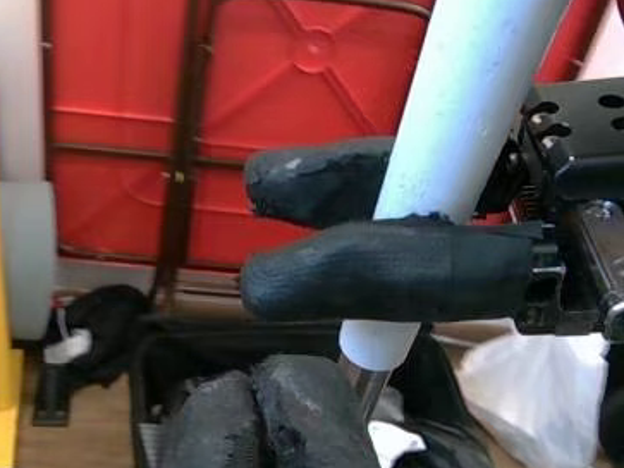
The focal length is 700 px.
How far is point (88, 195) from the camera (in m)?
1.12
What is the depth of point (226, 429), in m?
0.08
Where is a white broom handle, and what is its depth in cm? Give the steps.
Pixel: (470, 76)
Opposite edges: (427, 32), (535, 68)
Size in pixels = sqrt((535 - 427)^2 + (68 - 32)^2) = 114 px
Physical size ≈ 2.2 cm
Distance = focal length * physical size / size in pixels = 700 * 2.2 / 114 = 13.5 cm
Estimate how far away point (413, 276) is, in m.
0.15
